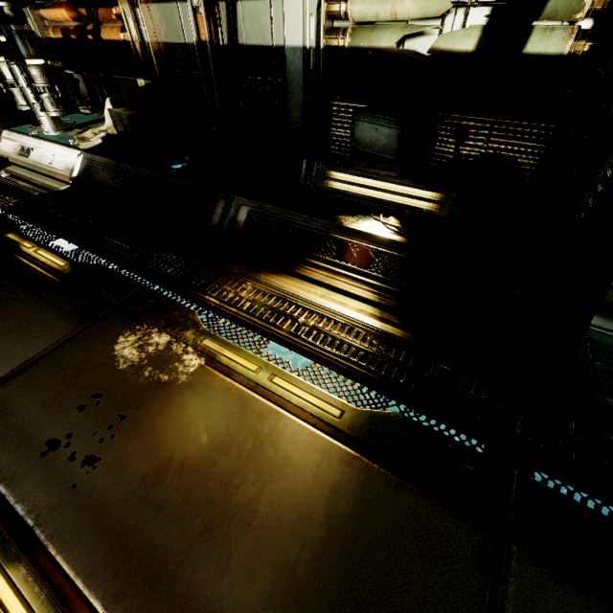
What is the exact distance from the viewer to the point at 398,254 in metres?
3.20

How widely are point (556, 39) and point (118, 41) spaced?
721 centimetres

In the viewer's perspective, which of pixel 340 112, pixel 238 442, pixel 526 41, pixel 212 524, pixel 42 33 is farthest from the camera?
pixel 42 33

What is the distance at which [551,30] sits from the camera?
3.04 meters

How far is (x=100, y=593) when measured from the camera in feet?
5.14

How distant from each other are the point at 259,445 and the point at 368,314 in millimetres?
1584

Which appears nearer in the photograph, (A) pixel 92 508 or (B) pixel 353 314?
(A) pixel 92 508

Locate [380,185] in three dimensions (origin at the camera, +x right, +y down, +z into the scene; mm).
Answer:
(880, -1437, 3635)

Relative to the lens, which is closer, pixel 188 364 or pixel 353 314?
pixel 188 364

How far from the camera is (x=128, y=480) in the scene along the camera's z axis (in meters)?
1.95

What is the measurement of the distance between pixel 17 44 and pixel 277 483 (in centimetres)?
770

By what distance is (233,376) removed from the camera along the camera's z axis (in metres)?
2.51

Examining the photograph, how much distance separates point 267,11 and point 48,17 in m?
5.85

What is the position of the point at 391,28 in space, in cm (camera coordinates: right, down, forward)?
(101, -331, 364)

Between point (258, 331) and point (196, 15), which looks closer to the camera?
point (258, 331)

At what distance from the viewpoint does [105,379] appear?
2496mm

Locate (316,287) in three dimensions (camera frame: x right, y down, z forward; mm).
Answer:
(110, -204, 3340)

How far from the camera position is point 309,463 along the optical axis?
79.6 inches

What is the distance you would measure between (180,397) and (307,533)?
4.28 feet

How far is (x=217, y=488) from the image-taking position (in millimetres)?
1912

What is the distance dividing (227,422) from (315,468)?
0.71 m

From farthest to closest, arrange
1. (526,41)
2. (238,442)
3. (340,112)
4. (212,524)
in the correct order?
(340,112), (526,41), (238,442), (212,524)

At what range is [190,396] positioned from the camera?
238 cm
